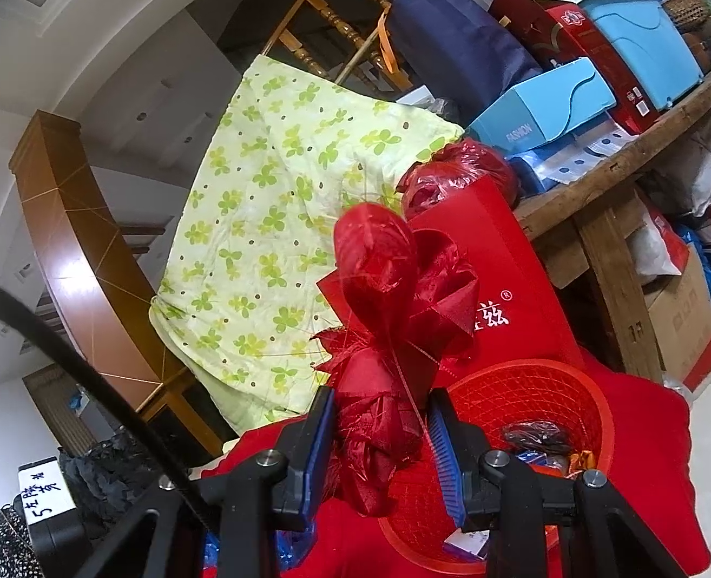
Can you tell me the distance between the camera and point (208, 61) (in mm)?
2270

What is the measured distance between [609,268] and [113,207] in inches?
149.60

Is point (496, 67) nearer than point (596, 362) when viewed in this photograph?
No

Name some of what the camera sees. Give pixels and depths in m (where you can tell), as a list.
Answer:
- red ribbon bow (394, 303)
- wooden table (621, 157): 0.405 m

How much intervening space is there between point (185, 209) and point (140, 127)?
196.1 cm

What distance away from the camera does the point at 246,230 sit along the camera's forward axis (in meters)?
1.30

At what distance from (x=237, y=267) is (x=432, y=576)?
1.27 m

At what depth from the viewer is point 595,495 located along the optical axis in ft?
0.17

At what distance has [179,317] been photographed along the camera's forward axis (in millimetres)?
1352

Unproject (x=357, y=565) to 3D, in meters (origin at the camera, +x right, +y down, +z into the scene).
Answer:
(-0.005, 0.387, 0.347)

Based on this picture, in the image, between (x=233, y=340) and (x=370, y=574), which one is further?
(x=233, y=340)

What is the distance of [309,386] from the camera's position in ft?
3.78

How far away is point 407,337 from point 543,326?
0.31 m

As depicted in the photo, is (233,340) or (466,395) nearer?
(466,395)

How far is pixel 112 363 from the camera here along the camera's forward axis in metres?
1.20

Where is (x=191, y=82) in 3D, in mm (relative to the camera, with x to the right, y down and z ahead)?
(-1542, -1910, 2351)

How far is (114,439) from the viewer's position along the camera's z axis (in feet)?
3.52

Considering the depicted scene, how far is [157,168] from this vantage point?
2974 millimetres
